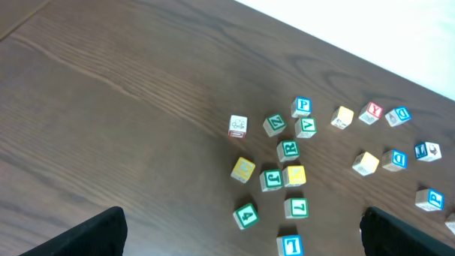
(1) How far across, left or right, is the block at pixel (289, 245) from the jaws? Use a full sentence.
Solution: The left/right gap between the gripper fingers and the block at pixel (289, 245) measures 7.4 centimetres to the right.
(2) How far does the hand have to reach forward to get level with the block at pixel (289, 245)? Use a full sentence.
Solution: Projected onto the approach axis, the distance from the fingertips to the block at pixel (289, 245) comes to 19.2 centimetres.
